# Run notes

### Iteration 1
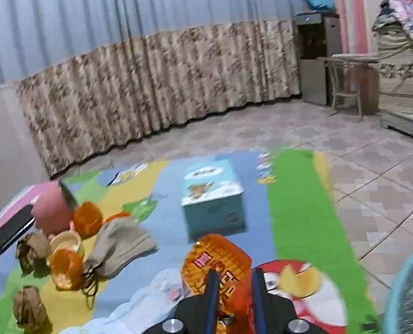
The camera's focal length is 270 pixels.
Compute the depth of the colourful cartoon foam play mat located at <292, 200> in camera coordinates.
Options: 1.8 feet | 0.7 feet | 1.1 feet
1.1 feet

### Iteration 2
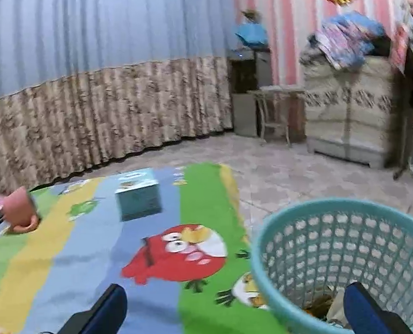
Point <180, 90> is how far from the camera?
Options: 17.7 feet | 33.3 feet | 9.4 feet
9.4 feet
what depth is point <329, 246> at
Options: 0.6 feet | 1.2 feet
1.2 feet
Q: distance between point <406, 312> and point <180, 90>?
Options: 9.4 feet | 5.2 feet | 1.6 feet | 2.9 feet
9.4 feet
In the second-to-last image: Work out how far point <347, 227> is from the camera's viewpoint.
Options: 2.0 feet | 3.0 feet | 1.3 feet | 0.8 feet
3.0 feet
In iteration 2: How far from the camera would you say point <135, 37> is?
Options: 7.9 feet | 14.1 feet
7.9 feet
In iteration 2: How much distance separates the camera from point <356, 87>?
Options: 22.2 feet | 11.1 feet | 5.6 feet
5.6 feet
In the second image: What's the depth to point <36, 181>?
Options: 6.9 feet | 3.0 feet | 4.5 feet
6.9 feet
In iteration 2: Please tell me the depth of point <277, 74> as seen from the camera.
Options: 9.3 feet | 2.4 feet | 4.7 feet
9.3 feet
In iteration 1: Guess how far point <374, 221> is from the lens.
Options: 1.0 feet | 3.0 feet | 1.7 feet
3.0 feet
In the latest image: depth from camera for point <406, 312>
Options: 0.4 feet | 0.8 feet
0.8 feet
